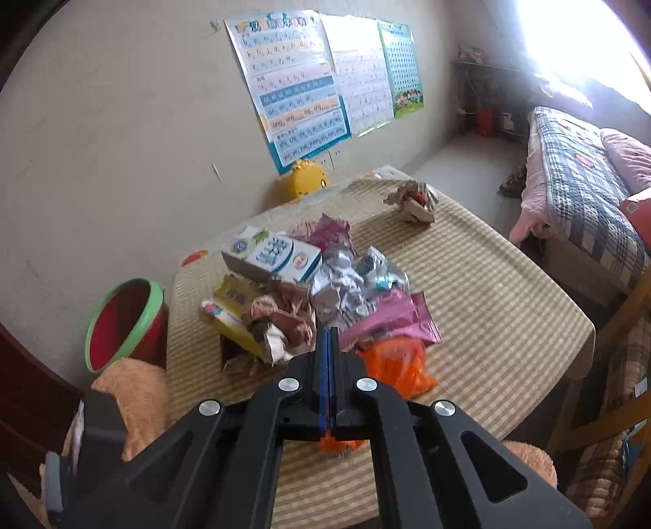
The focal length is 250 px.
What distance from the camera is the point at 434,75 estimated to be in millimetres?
1188

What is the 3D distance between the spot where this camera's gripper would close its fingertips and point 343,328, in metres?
0.101

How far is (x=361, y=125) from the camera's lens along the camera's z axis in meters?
0.941

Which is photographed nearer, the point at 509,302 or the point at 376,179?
the point at 509,302

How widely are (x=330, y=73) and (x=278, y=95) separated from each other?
0.261m

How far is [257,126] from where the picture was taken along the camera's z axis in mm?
638

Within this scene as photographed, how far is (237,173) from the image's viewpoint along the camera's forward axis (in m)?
0.666

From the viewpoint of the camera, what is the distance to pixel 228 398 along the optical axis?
9.57 inches

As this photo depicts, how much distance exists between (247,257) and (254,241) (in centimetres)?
2.4

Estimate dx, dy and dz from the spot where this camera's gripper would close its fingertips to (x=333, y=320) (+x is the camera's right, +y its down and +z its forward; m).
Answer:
(0.006, 0.008, 0.111)

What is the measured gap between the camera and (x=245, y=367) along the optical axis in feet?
0.852

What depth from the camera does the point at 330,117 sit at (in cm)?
81.1

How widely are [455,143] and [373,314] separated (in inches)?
80.70

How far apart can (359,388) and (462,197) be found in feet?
4.443

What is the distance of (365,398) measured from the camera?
2.73 inches

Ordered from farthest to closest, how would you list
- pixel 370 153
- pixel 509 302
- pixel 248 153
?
pixel 370 153, pixel 248 153, pixel 509 302

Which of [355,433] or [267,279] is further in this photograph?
[267,279]

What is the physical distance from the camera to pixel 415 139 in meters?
1.292

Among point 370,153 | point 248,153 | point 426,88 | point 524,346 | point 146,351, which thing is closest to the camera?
point 524,346

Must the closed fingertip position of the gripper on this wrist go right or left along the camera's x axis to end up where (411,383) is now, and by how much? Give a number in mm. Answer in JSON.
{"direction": "right", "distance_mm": 69}

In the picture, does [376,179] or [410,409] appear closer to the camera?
[410,409]

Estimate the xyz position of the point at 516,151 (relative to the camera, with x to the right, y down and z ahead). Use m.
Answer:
(1.567, -1.017, 1.419)

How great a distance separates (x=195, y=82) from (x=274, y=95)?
25.9cm

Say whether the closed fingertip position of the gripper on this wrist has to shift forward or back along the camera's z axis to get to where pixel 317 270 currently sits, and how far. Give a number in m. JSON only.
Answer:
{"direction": "forward", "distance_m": 0.130}

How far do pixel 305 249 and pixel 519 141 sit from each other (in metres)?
2.373

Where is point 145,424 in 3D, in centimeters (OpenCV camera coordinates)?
(-20.3, 16.8, 18.7)

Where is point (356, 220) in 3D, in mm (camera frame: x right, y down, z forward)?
(50, -91, 412)
